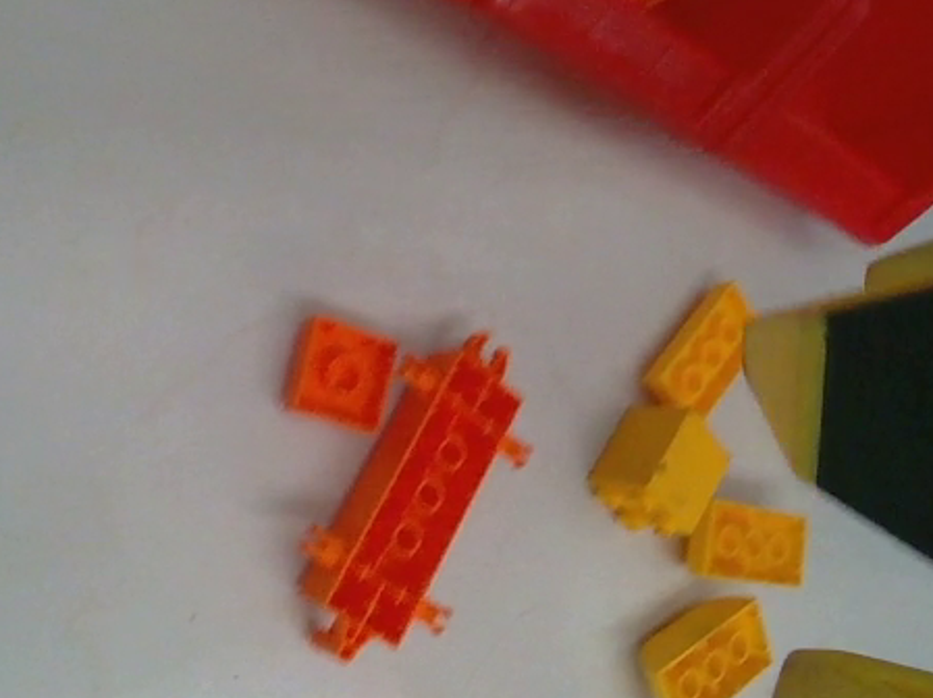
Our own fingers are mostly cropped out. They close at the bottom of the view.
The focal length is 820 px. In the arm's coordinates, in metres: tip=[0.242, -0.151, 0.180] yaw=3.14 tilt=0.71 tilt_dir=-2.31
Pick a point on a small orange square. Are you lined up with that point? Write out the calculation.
Small orange square: at (343, 362)
Spot straight below the gripper: (78, 544)
Error right in the image ~ 0.081 m
Error up in the image ~ 0.054 m
Image right, in the arm's axes = (cos(yaw), sin(yaw)) = (cos(3.14), sin(3.14)) = (-1.000, 0.002)
Image up, in the arm's axes = (-sin(yaw), cos(yaw)) = (-0.002, -1.000)
Move = error right * image right + error up * image up = 0.081 * (-1.000, 0.002) + 0.054 * (-0.002, -1.000) = (-0.081, -0.054) m
New position = tip + move = (0.242, -0.151) + (-0.081, -0.054) = (0.161, -0.205) m
Length of the move = sqrt((-0.081)**2 + (-0.054)**2) = 0.097 m
Lined up (within 0.02 m)? 0.097 >= 0.02, so no
